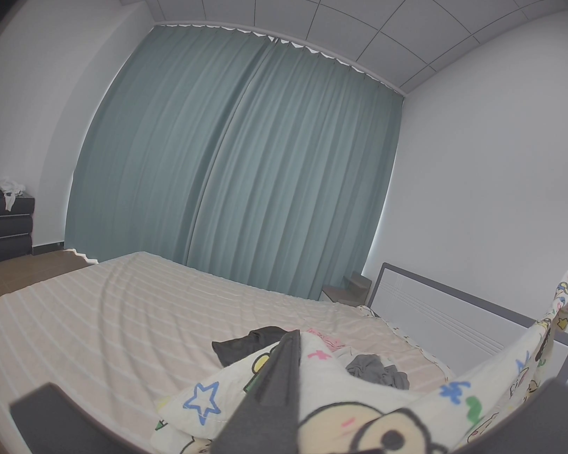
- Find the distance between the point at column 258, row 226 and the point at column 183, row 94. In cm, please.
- 152 centimetres
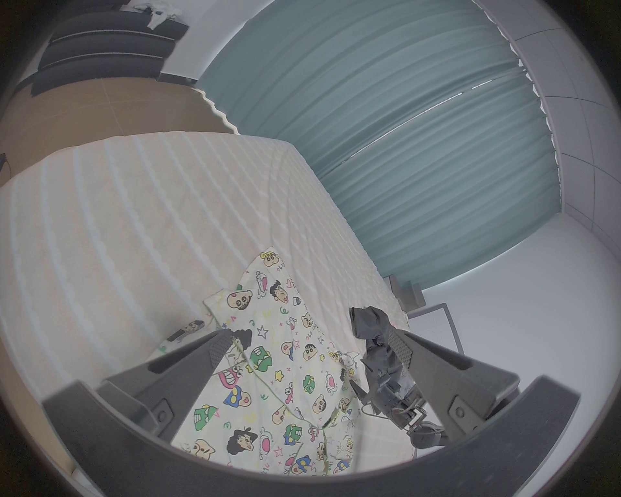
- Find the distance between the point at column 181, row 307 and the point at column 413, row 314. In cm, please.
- 198 centimetres
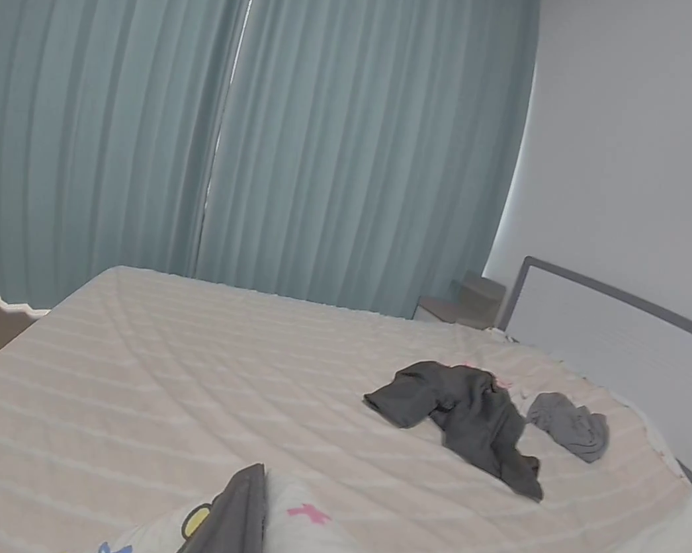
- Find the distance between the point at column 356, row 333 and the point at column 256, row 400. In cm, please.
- 64 centimetres
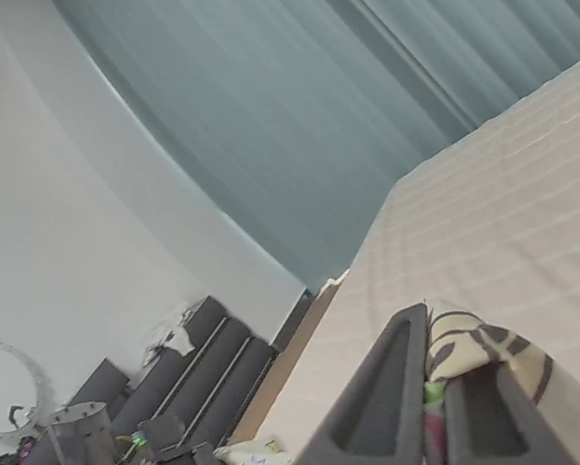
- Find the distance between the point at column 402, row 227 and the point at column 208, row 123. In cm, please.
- 145 centimetres
